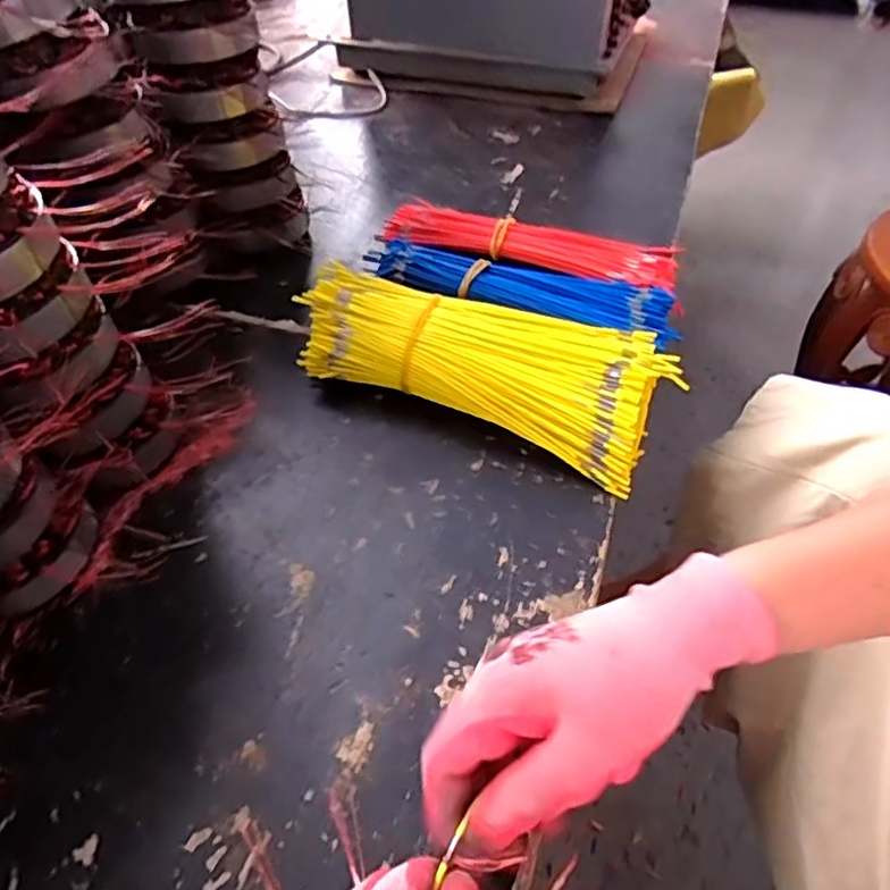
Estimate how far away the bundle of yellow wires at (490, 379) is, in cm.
49.0
